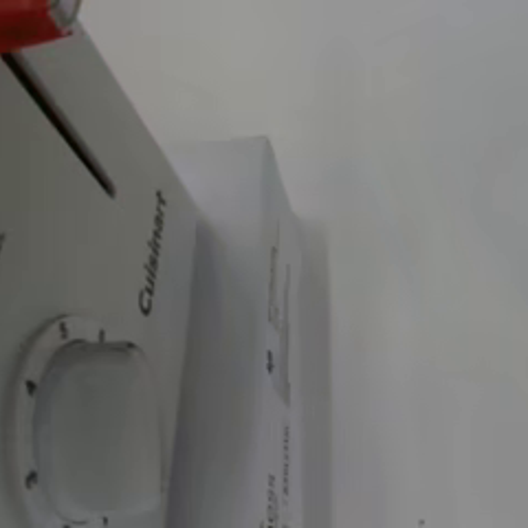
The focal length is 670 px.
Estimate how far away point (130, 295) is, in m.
0.187
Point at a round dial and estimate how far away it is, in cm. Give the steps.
Pixel: (82, 430)
Edge pixels: (14, 422), (159, 422)
Apparent span = 159 − 14 = 145 px
Real span ≈ 3.2 cm
Depth = focal length × real span ÷ apparent span = 670 × 3.2 ÷ 145 = 14.8 cm
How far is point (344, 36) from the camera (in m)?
0.391
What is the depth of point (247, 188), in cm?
26.2
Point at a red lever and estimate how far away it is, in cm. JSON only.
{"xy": [16, 23], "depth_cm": 11.4}
